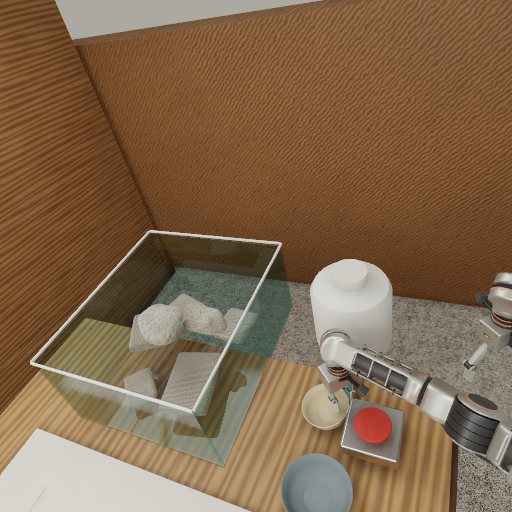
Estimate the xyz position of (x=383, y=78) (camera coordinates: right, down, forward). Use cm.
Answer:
(54.2, -75.5, 173.4)

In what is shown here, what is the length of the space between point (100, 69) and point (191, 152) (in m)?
0.65

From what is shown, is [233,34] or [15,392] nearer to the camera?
[233,34]

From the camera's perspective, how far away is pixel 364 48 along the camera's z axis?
1686mm

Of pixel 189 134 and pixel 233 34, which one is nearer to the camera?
pixel 233 34

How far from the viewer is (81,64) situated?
86.37 inches

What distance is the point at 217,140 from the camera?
2.26 metres

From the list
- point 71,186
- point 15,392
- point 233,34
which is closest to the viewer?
point 233,34

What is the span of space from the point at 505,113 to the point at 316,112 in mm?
785

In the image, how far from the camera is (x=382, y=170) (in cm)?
200.9

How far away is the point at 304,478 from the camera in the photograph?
3.579 ft

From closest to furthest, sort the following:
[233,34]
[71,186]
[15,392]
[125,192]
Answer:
1. [233,34]
2. [15,392]
3. [71,186]
4. [125,192]

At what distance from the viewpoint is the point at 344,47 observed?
1.71 m

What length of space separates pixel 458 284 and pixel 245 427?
160.2cm

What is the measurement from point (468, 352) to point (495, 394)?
24.9cm

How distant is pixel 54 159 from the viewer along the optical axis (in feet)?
6.89

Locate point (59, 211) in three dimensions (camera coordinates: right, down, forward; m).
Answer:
(-1.041, -0.236, 2.160)

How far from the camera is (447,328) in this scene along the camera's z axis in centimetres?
226.6

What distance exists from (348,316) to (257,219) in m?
1.41

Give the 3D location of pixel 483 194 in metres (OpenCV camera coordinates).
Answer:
(1.059, -0.286, 1.899)

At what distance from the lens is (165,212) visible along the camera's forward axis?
281.0 centimetres

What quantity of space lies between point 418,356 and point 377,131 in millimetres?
1184
